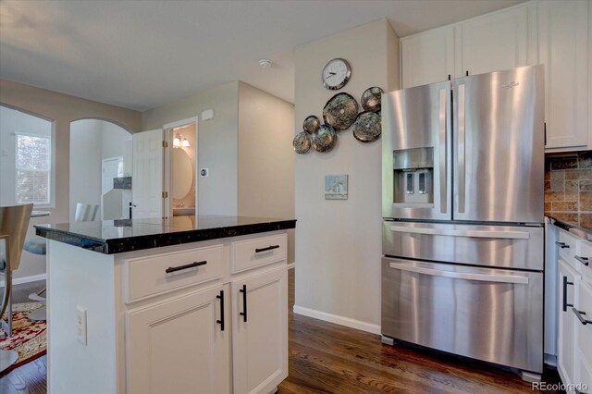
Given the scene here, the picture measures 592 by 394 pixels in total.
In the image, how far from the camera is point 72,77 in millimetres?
3553

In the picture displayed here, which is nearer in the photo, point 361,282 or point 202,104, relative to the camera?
point 361,282

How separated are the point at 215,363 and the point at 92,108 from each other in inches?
181

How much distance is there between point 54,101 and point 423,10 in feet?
14.9

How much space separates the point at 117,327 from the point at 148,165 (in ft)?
13.0

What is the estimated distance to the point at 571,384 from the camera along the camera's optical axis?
56.6 inches

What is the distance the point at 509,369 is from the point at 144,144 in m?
4.86

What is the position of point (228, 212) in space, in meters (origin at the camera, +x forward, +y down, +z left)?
(3.82, 0.19, 0.85)

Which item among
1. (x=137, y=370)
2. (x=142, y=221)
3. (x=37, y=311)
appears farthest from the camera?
(x=37, y=311)

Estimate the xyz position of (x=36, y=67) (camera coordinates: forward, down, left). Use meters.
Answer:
(3.29, -1.41, 2.84)

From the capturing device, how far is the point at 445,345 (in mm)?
1942

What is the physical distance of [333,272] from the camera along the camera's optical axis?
2.64 meters

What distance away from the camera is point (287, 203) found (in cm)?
453

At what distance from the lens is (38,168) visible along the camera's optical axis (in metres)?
6.21

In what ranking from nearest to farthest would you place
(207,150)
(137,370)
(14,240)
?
(137,370) → (14,240) → (207,150)

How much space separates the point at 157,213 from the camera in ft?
14.3

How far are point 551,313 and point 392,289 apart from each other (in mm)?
909

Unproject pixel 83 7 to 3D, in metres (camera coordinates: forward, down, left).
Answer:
(2.26, -1.42, 1.60)

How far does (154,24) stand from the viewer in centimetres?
249

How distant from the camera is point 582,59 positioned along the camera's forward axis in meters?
1.98

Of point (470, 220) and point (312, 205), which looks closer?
point (470, 220)

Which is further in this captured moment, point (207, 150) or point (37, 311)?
point (207, 150)

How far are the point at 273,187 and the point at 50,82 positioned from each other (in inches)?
120
